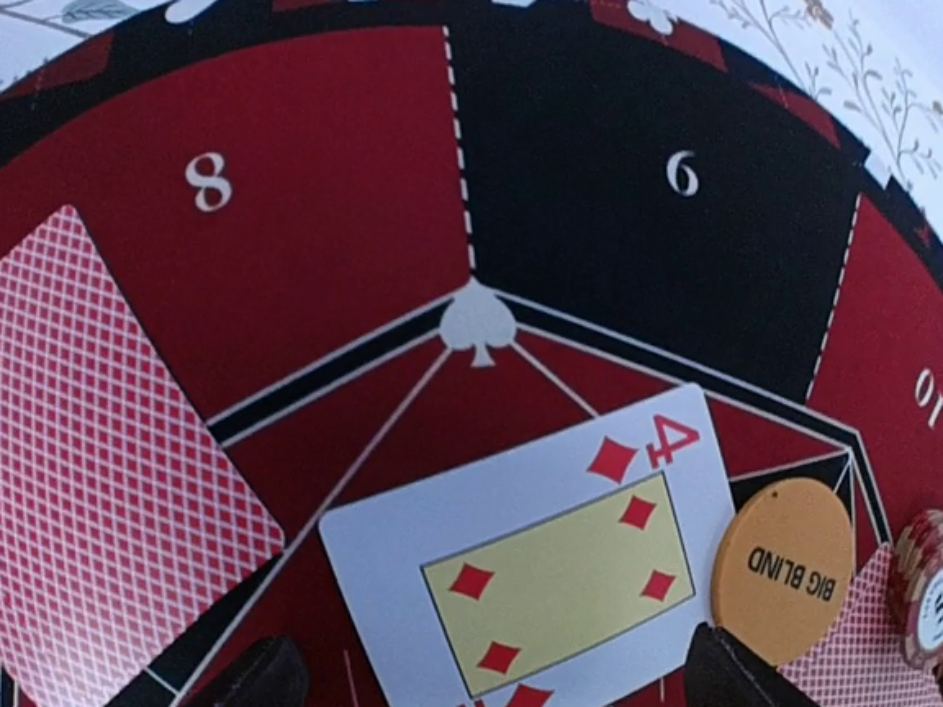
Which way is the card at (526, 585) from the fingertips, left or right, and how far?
From here, 0.3 inches to the right.

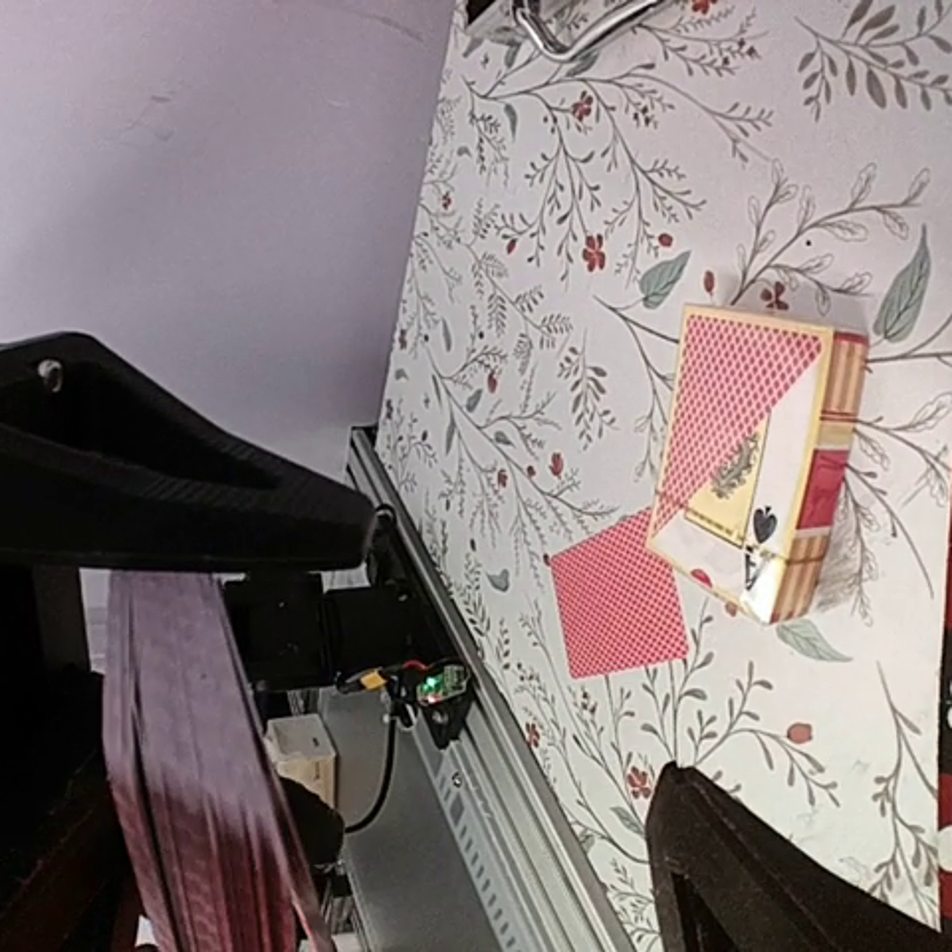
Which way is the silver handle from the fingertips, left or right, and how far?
From here, 4.0 inches to the right.

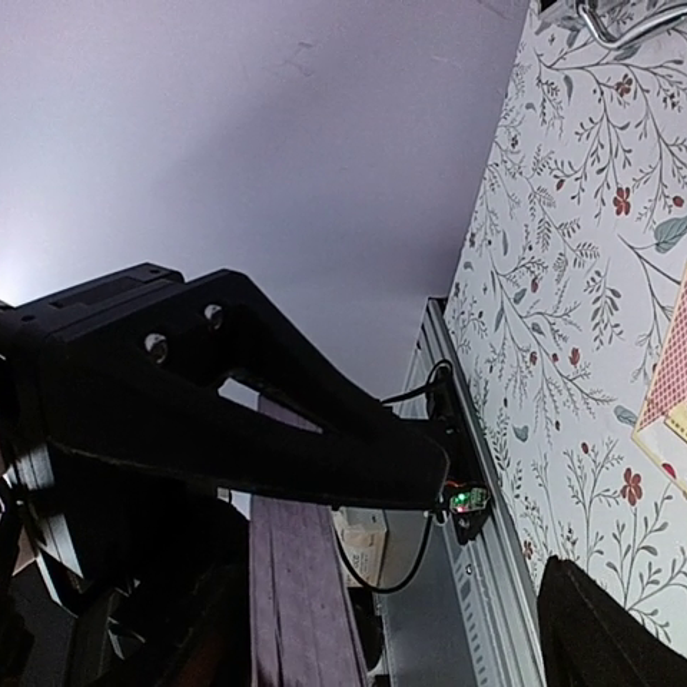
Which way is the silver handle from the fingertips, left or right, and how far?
From here, 5.8 inches to the right.

